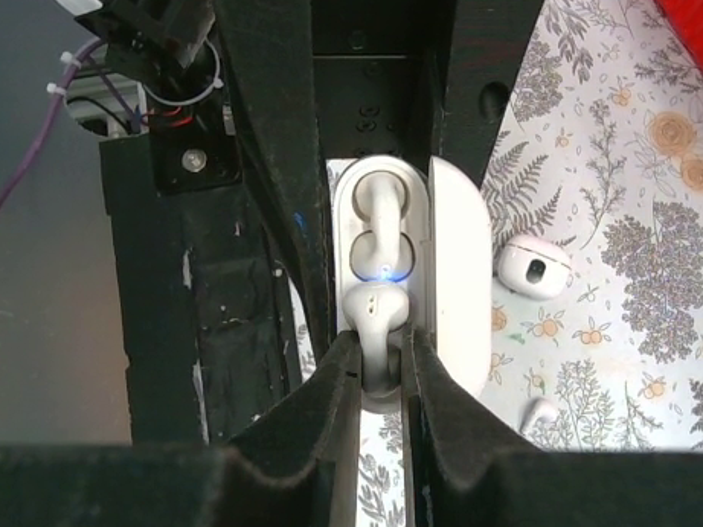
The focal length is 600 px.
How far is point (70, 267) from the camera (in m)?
0.47
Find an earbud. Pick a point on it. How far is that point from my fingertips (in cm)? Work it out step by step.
Where the fingertips would meet: at (383, 341), depth: about 14.9 cm
Earbud: at (380, 192), depth: about 14.7 cm
Forward = object depth - fingertip depth = 14.7 - 14.9 = -0.2 cm
Right of the fingertips: about -0.1 cm
Down from the fingertips: about -3.7 cm
Total distance = sqrt(forward^2 + right^2 + down^2) = sqrt((-0.2)^2 + (-0.1)^2 + (-3.7)^2) = 3.7 cm
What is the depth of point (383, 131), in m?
0.19
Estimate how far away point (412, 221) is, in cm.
15.1
